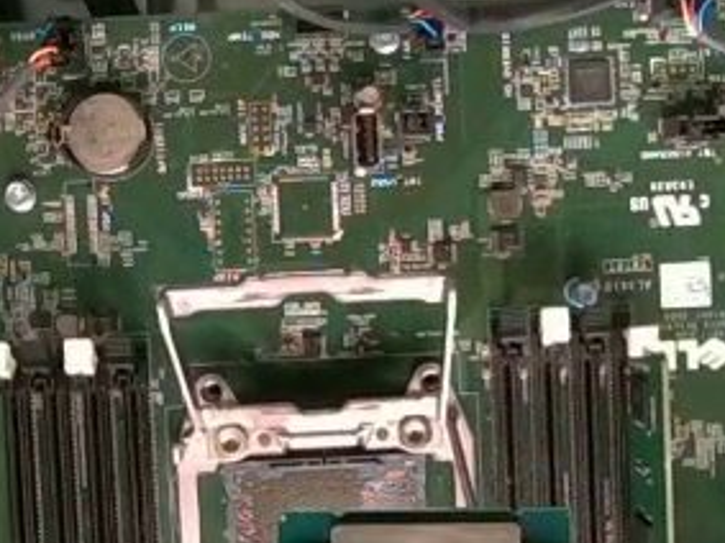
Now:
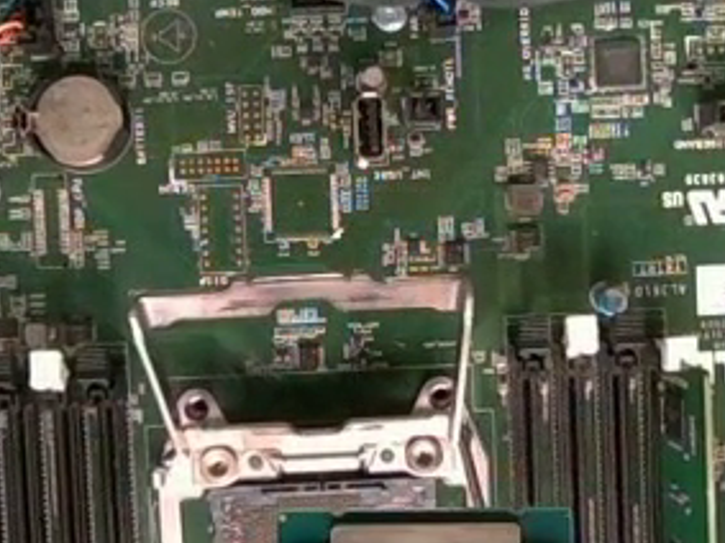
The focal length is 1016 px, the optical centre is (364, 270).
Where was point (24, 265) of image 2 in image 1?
[56, 262]
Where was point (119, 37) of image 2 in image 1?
[141, 58]
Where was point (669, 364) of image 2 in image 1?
[634, 351]
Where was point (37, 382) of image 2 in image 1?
[70, 368]
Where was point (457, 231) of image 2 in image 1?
[445, 232]
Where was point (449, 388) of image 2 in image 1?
[438, 373]
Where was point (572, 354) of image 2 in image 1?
[547, 342]
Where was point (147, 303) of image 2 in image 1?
[171, 296]
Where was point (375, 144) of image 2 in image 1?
[371, 155]
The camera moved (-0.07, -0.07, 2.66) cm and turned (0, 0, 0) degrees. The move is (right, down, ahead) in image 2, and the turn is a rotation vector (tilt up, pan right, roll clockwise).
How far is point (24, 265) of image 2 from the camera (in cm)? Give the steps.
Match in image 1: (56, 262)
Lens distortion: small
With the camera's turn undone = (56, 262) rotated by (0, 0, 0) degrees = (56, 262)
Parallax in x = 56 - 24 = 32 px
Pixels from centre = 56 - 364 = -308 px
Depth = (focal length * move right - pixels from centre * move ahead) / parallax = (1016 * (-0.07) - (-308) * 2.66) / 32 = (-71.12 - (-819.28)) / 32 = 748.16 / 32 = 23.4 cm
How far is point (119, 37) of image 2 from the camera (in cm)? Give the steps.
Match in image 1: (141, 58)
Lens distortion: small
With the camera's turn undone = (141, 58) rotated by (0, 0, 0) degrees = (141, 58)
Parallax in x = 141 - 119 = 22 px
Pixels from centre = 141 - 364 = -223 px
Depth = (focal length * move right - pixels from centre * move ahead) / parallax = (1016 * (-0.07) - (-223) * 2.66) / 22 = (-71.12 - (-593.18)) / 22 = 522.06 / 22 = 23.7 cm
